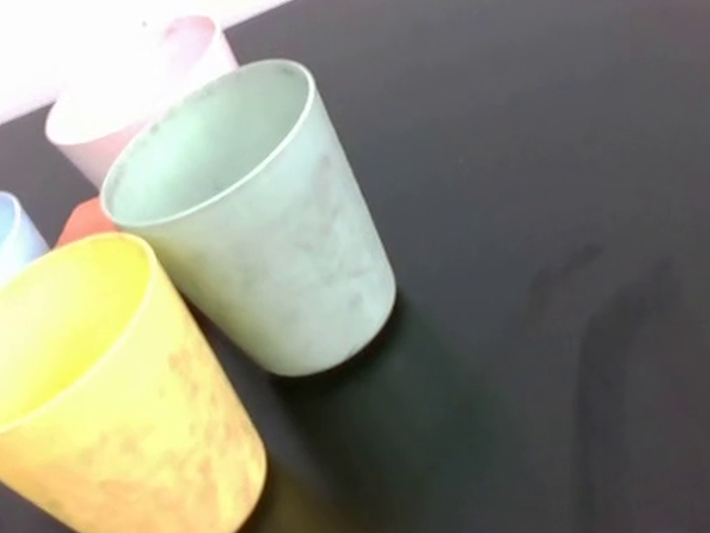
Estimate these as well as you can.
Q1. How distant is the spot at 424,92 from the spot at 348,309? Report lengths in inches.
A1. 6 inches

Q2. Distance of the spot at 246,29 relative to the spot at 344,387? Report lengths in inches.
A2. 13 inches

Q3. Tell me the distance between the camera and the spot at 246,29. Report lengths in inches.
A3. 24 inches

